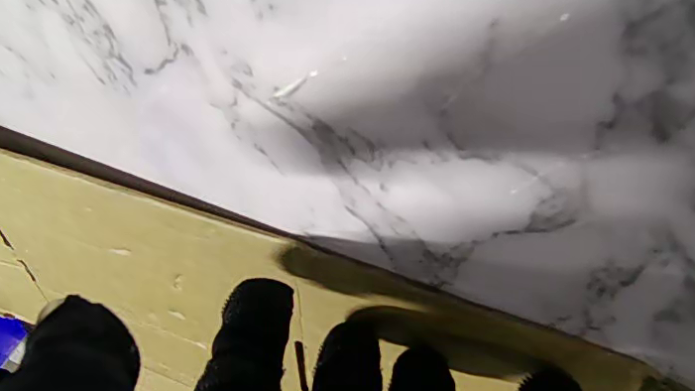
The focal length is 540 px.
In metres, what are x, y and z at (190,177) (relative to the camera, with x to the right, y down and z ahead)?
(-0.048, -0.005, 0.164)

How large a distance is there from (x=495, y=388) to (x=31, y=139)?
178 mm

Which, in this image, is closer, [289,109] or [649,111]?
[649,111]

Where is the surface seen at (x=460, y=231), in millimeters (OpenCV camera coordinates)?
(26, 9, 127)

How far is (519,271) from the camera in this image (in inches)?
5.03

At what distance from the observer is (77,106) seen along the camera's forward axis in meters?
0.165

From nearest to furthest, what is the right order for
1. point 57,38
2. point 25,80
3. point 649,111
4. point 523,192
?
point 649,111 → point 523,192 → point 57,38 → point 25,80

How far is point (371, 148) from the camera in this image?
0.122m

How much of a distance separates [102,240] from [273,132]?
0.336 feet

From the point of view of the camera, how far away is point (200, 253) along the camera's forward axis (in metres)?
0.173

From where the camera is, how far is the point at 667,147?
3.60 inches

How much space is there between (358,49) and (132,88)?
73 millimetres

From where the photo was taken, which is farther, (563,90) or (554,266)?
(554,266)

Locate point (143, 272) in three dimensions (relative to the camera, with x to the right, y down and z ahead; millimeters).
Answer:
(-78, 29, 200)

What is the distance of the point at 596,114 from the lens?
93 mm

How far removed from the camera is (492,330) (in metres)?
0.135

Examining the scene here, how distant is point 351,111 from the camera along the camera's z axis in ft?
0.383

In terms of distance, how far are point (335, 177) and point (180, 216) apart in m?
0.063

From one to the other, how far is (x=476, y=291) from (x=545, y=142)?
0.051m

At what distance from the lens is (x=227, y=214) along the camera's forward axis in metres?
0.169

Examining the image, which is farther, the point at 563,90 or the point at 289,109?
the point at 289,109

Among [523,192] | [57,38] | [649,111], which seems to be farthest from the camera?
[57,38]

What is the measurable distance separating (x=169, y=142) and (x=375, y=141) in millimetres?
69
